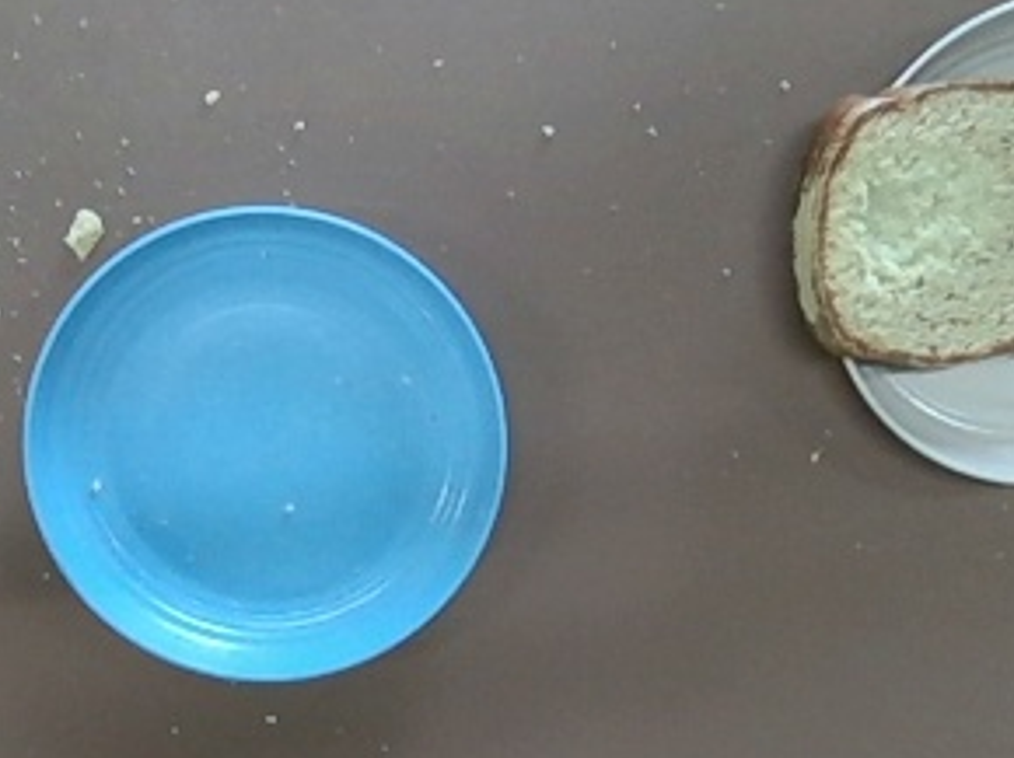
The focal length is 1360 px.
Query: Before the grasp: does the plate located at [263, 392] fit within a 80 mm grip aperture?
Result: no
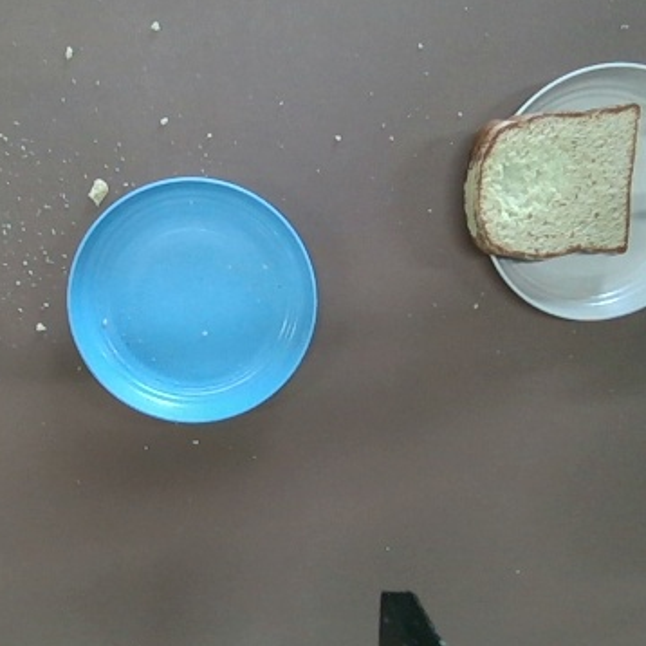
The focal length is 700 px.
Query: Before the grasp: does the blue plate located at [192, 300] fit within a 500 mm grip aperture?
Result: yes
